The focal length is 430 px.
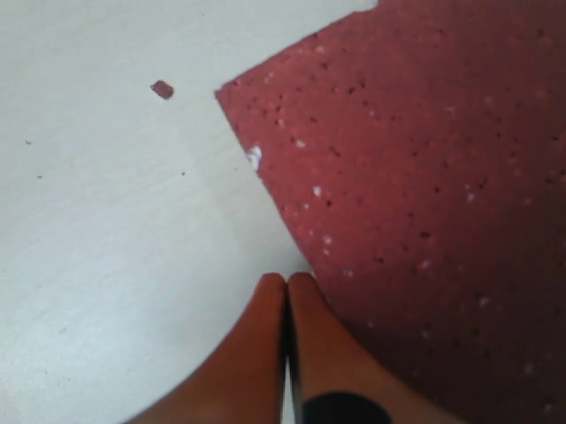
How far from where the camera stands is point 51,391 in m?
0.144

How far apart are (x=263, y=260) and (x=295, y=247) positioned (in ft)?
0.038

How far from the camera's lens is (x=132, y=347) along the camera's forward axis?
14.4cm

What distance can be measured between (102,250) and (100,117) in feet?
0.148

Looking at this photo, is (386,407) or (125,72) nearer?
(386,407)

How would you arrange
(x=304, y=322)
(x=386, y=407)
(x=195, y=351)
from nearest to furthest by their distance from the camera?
(x=386, y=407) < (x=304, y=322) < (x=195, y=351)

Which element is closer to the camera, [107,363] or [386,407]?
[386,407]

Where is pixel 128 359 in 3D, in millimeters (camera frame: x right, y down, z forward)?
(-50, 55, 144)

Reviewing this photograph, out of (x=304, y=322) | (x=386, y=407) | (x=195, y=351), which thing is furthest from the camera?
(x=195, y=351)

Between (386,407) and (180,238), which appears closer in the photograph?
(386,407)

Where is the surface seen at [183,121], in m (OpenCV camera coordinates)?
(-0.034, -0.024, 0.149)

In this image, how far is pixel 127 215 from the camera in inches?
5.80

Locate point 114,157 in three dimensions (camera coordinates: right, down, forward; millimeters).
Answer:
(-57, -12, 149)

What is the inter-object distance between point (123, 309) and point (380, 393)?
0.345 feet

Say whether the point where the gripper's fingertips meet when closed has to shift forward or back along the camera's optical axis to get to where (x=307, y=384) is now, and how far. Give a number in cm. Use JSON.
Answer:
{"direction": "back", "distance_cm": 5.2}

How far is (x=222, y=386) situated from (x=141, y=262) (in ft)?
0.287

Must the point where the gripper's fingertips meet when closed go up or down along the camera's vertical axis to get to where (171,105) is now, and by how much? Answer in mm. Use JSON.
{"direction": "up", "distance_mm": 62}

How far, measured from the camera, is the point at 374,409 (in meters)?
0.060

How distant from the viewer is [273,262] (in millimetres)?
144

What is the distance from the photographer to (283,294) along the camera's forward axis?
102 millimetres

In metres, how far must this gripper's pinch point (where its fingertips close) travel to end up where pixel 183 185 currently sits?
0.056

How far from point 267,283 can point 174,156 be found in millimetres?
62

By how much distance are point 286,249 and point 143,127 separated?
6.4 cm

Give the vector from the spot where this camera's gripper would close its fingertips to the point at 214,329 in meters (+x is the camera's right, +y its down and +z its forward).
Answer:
(-0.024, 0.013, 0.024)

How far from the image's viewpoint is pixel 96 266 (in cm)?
14.7

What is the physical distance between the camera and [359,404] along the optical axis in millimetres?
62

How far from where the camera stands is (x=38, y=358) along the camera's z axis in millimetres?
145
